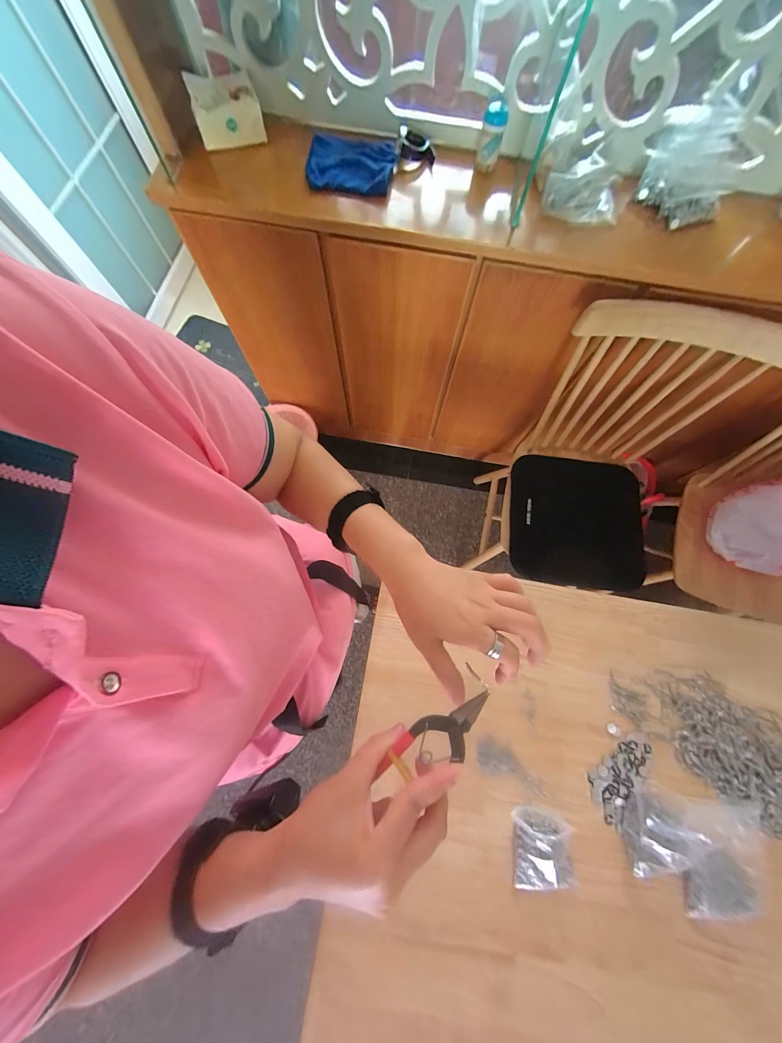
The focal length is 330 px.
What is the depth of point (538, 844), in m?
0.477
